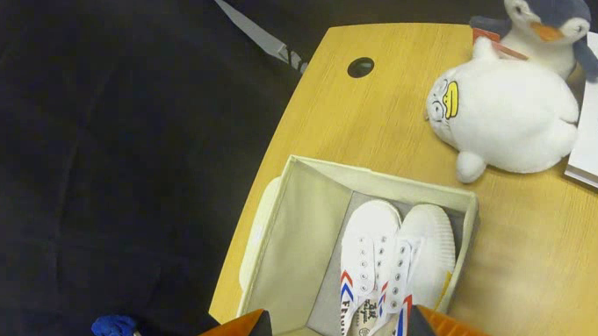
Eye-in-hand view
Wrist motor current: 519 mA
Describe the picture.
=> A wooden table holds an open cream box with white sneakers inside, with plush toys nearby and dark fabric to the left.
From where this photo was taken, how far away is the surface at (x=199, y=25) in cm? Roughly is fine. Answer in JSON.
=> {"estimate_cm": 68}
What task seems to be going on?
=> The gripper seems to be putting shoes into a box or taking them out.
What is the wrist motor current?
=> The wrist motor current is 519 mA.
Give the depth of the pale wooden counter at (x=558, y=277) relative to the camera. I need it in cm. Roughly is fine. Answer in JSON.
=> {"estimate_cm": 21}
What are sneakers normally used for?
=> Wearing on the feet
